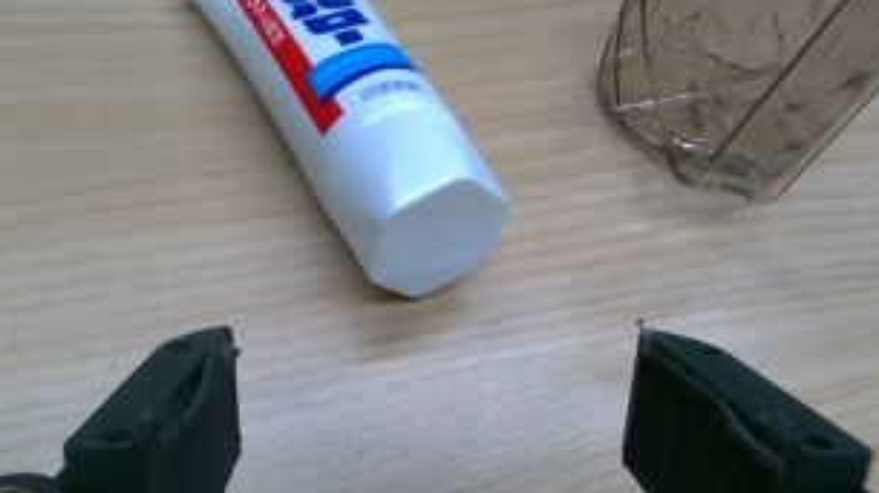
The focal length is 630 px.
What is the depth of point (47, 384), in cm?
14.4
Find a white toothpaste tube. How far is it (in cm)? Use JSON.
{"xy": [410, 194], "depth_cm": 13.2}
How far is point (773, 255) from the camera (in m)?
0.182
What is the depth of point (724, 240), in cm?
18.3
